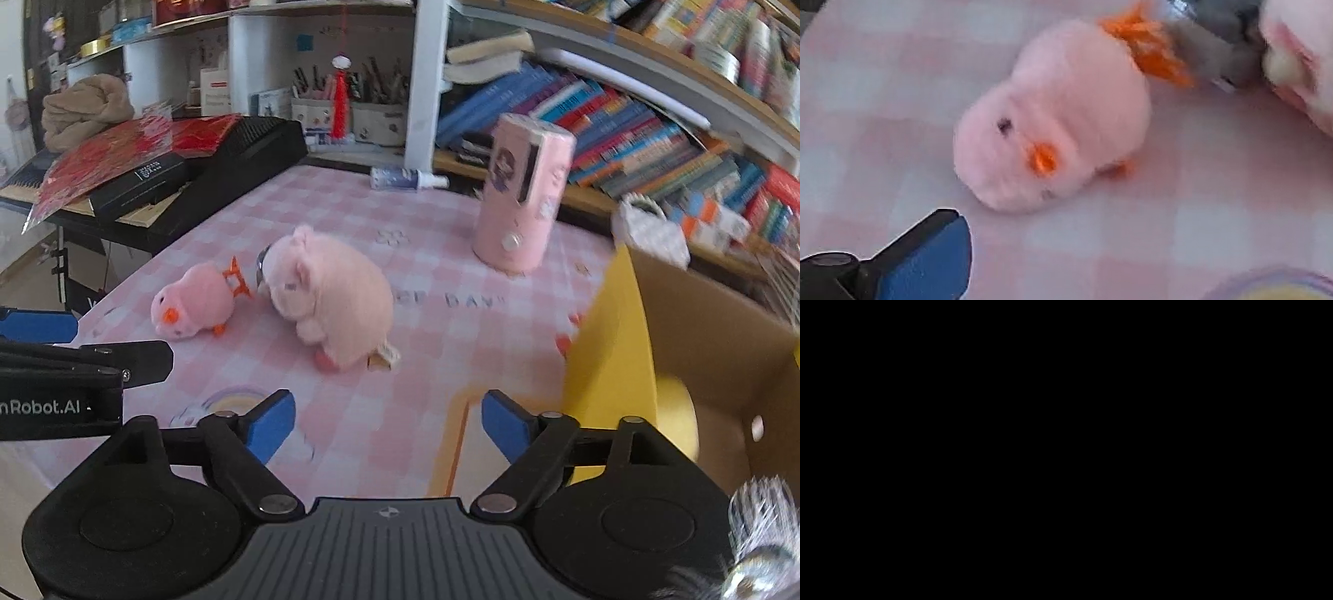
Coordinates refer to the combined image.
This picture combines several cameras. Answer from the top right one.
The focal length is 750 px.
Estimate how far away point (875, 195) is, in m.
0.268
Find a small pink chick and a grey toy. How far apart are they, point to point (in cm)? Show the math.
Small pink chick: at (1051, 116), depth ≈ 25.2 cm
Grey toy: at (1211, 21), depth ≈ 29.6 cm
Gap across the image ≈ 6.6 cm
Depth gap = 29.6 - 25.2 = 4.4 cm
Straight-line distance = √(gap across the image² + depth gap²) = √(6.6² + 4.4²) = 7.9 cm
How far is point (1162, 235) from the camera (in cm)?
26.7
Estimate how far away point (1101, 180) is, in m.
0.284
